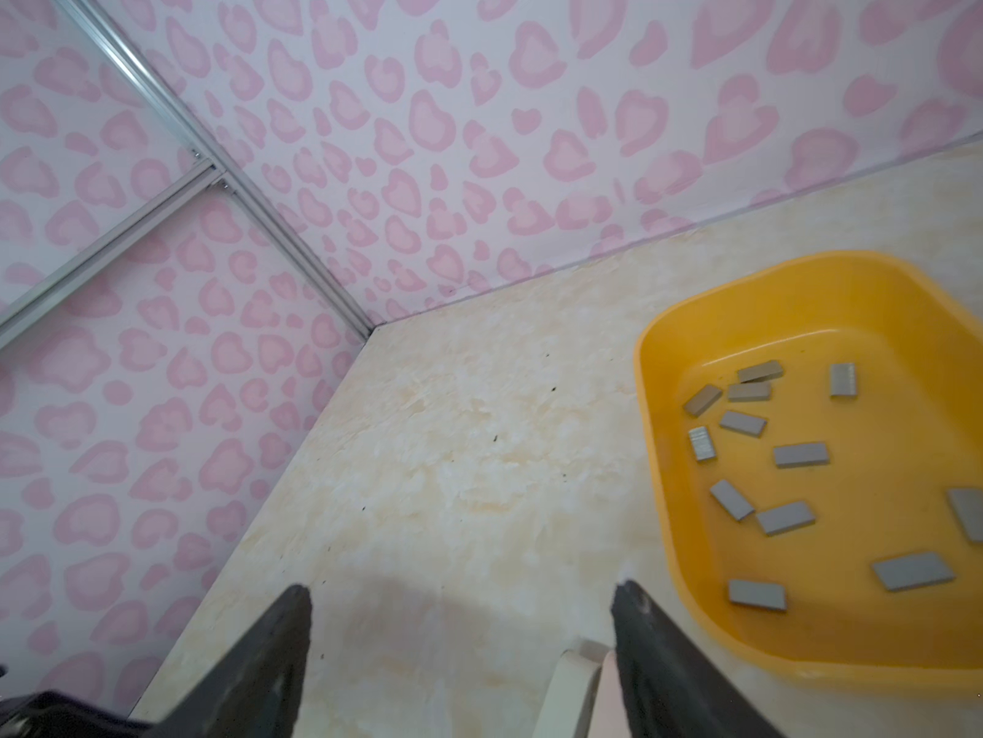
Measured sideways from the fingers, the position of the yellow tray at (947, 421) is 285 mm to the right.
From the viewpoint of this photo, the yellow tray is 238 mm away.
